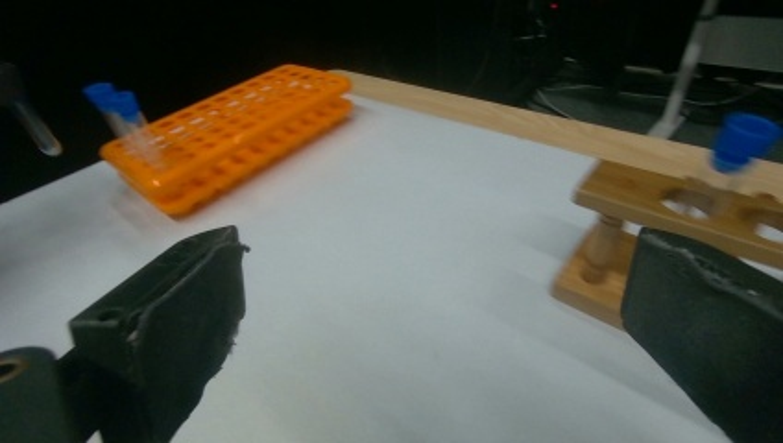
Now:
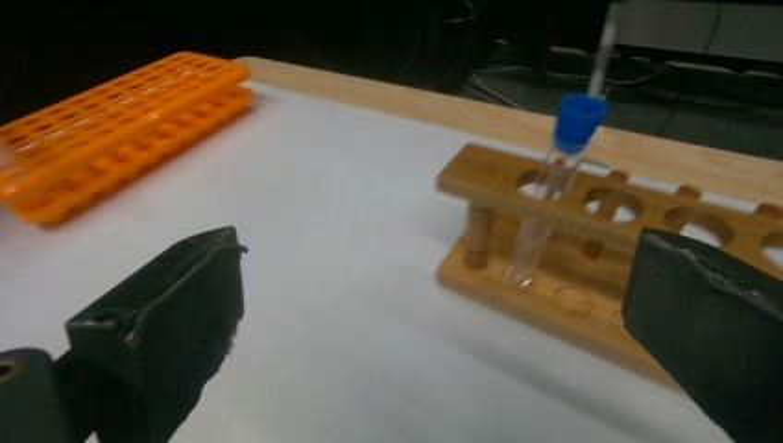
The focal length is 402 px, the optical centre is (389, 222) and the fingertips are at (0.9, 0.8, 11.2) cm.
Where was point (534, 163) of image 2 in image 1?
[678, 181]
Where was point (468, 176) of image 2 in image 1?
[607, 191]
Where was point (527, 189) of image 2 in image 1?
[667, 205]
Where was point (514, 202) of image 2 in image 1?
[660, 219]
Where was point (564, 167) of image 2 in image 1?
[711, 186]
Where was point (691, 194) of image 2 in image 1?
out of view
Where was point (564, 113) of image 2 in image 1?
[731, 134]
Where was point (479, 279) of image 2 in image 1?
[597, 293]
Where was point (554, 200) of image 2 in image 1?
[699, 218]
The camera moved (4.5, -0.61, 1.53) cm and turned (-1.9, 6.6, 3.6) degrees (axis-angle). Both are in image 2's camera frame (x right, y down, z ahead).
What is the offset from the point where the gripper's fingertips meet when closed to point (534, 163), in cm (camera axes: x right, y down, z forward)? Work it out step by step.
Same point in image 1: (678, 181)
Lens distortion: small
Without the rotation = (678, 181) rotated by (1.9, -6.6, -3.6) degrees = (611, 155)
Parallax in x = 611 - 534 = 77 px
Pixels from centre = 611 - 389 = 222 px
Depth = (focal length * move right - pixels from centre * move ahead) / parallax = (402 * 4.5 - 222 * 1.53) / 77 = (1809 - 339.66) / 77 = 1469.34 / 77 = 19.1 cm
Right of the camera = (x - centre x) * depth / focal length = (534 - 389) * 19.1 / 402 = 6.9 cm
Down from the camera = (y - centre y) * depth / focal length = (163 - 222) * 19.1 / 402 = -2.8 cm
From the fingertips = (right, down, depth) - fingertips = (6.9, -2.8, 19.1) - (0.9, 0.8, 11.2) = (6.0, -3.6, 7.9) cm
If I closed now, would that point be between the fingertips? no
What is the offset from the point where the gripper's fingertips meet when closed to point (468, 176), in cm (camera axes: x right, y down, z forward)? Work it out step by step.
Same point in image 1: (607, 191)
Lens distortion: small
Without the rotation = (607, 191) rotated by (1.9, -6.6, -3.6) degrees = (548, 168)
Parallax in x = 548 - 468 = 80 px
Pixels from centre = 548 - 389 = 159 px
Depth = (focal length * move right - pixels from centre * move ahead) / parallax = (402 * 4.5 - 159 * 1.53) / 80 = (1809 - 243.27) / 80 = 1565.73 / 80 = 19.6 cm
Right of the camera = (x - centre x) * depth / focal length = (468 - 389) * 19.6 / 402 = 3.9 cm
Down from the camera = (y - centre y) * depth / focal length = (176 - 222) * 19.6 / 402 = -2.2 cm
From the fingertips = (right, down, depth) - fingertips = (3.9, -2.2, 19.6) - (0.9, 0.8, 11.2) = (3.0, -3.0, 8.4) cm
If I closed now, would that point be between the fingertips? no
